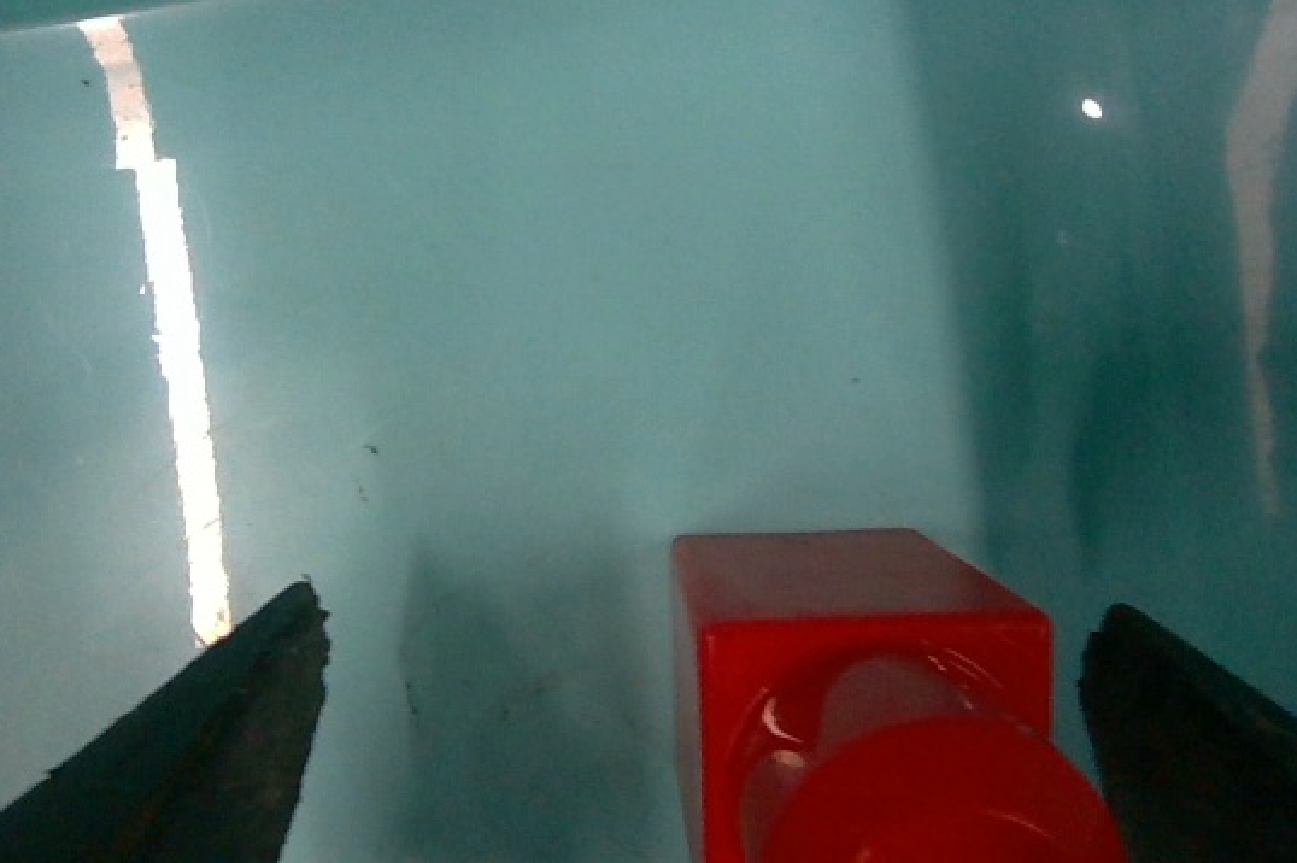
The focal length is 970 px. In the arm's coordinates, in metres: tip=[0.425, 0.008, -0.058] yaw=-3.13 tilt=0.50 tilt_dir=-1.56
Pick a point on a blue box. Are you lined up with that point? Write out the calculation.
Blue box: pixel (553, 285)
Going straight down, the gripper lands at: (700, 622)
Offset right in the image ≈ -0.018 m
Offset up in the image ≈ 0.037 m
Image right, in the arm's axes = (cos(yaw), sin(yaw)) = (cos(-3.13), sin(-3.13)) = (-1.000, -0.012)
Image up, in the arm's axes = (-sin(yaw), cos(yaw)) = (0.012, -1.000)
Move = offset right * image right + offset up * image up = -0.018 * (-1.000, -0.012) + 0.037 * (0.012, -1.000) = (0.018, -0.037) m
Goal = tip + move = (0.425, 0.008) + (0.018, -0.037) = (0.443, -0.029) m
Distance to move = sqrt(0.018^2 + (-0.037)^2) = 0.041 m
Lined up (within 0.02 m)? 0.041 >= 0.02, so no
